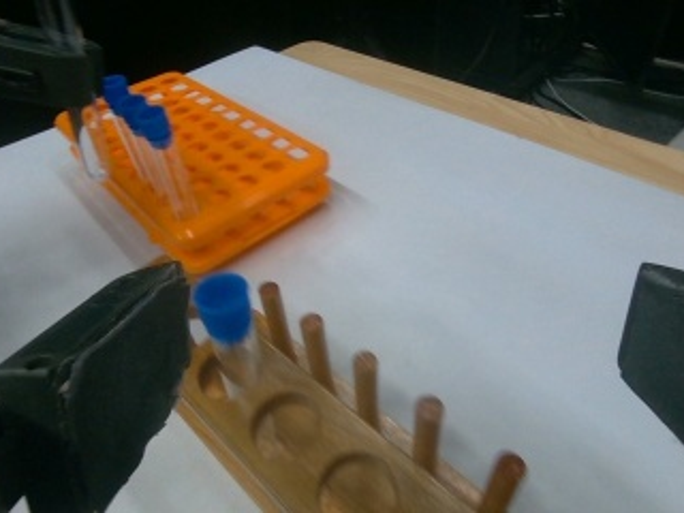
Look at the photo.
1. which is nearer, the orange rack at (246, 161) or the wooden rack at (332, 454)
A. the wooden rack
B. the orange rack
A
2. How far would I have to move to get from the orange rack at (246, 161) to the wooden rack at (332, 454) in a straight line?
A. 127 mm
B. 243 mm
B
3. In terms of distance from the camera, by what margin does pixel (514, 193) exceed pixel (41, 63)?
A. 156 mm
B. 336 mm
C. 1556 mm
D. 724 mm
A
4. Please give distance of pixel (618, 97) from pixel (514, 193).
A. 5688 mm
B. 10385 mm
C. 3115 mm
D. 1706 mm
D
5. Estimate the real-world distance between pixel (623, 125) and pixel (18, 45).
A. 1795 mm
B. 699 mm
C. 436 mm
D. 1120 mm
A
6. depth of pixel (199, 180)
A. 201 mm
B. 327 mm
B
